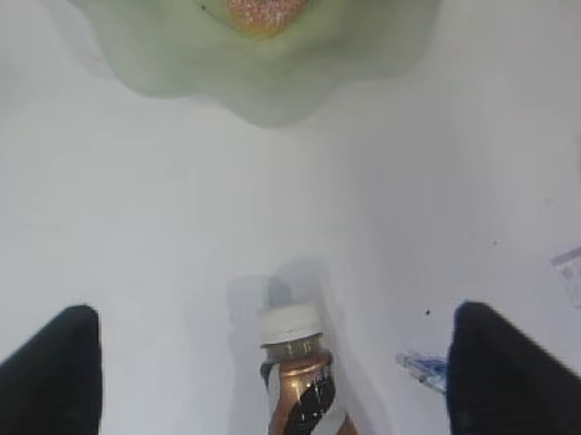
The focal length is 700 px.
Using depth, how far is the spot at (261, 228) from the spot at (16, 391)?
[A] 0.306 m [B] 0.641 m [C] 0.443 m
A
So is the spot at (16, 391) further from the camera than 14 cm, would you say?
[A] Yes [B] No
B
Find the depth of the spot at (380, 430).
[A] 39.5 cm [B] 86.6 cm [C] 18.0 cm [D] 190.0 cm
A
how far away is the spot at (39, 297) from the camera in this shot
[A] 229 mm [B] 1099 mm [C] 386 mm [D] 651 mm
C
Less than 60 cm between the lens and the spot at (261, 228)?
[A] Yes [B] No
A
